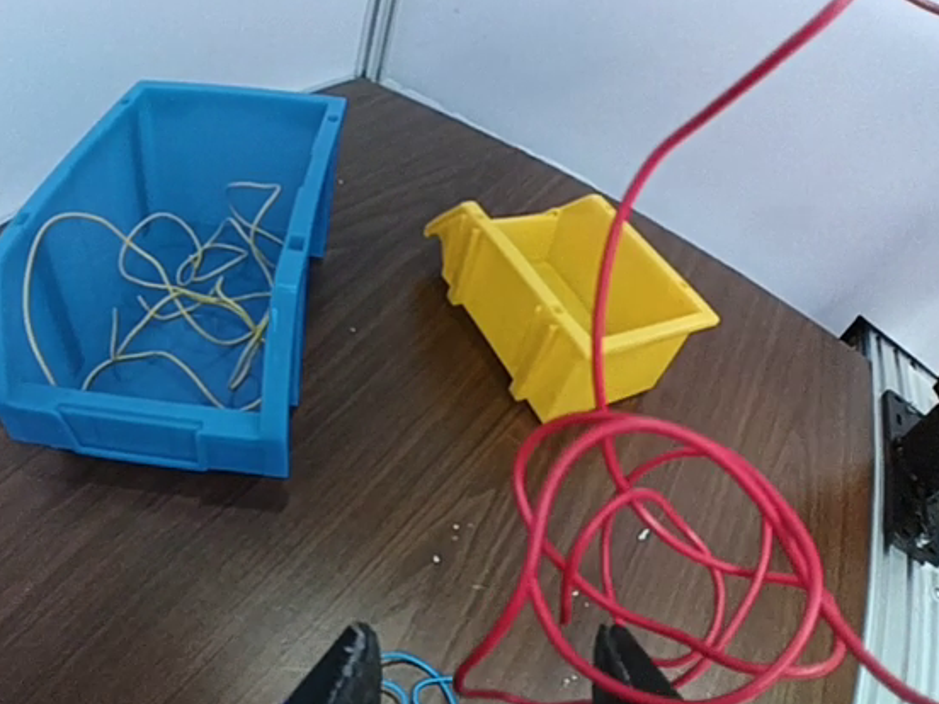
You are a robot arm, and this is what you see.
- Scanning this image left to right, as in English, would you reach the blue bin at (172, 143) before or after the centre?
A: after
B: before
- B
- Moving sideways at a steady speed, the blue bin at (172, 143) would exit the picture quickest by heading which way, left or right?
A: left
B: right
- A
